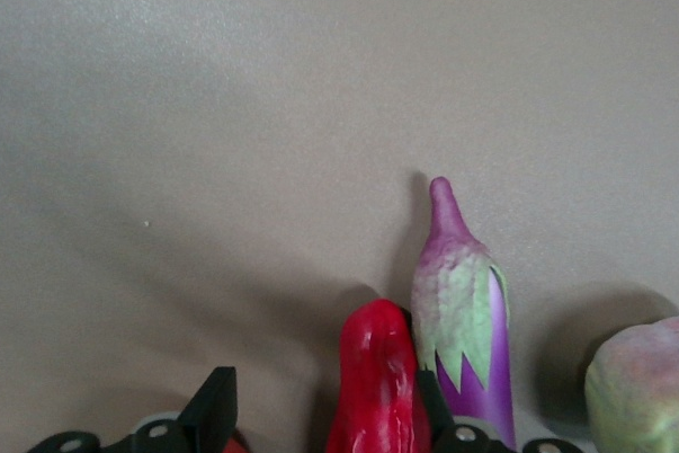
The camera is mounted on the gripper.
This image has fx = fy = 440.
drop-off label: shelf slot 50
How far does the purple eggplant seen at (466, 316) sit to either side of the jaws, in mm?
Right 51 millimeters
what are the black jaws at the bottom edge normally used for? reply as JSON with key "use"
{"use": "gripping and picking up objects"}
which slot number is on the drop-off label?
slot 50
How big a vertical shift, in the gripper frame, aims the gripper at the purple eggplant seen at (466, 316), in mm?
Up 36 millimeters
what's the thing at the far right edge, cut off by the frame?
a rounded pale green and pink object
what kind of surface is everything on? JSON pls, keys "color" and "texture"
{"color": "grey-beige", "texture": "smooth, slightly shiny"}
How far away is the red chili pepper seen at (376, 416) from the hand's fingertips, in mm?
About 20 millimeters
